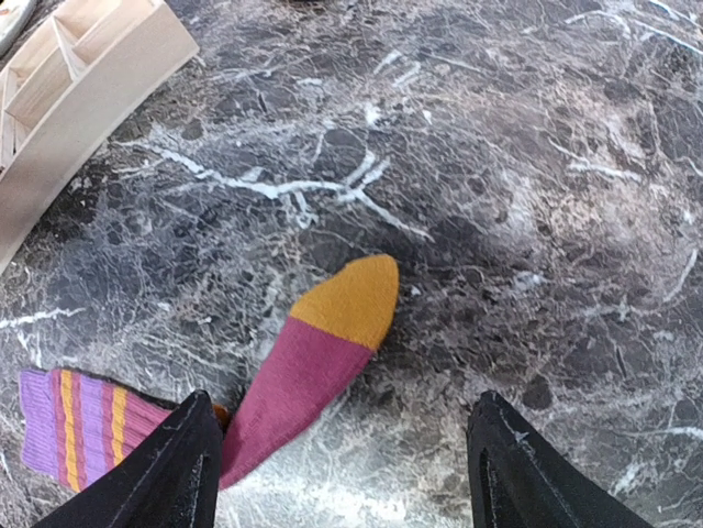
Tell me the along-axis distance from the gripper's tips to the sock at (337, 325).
Roughly 5.7 cm

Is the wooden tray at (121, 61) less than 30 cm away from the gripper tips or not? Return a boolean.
True

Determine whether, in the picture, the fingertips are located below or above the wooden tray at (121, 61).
Below

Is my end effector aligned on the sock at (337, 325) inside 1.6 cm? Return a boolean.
False

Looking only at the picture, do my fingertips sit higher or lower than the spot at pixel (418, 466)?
Higher

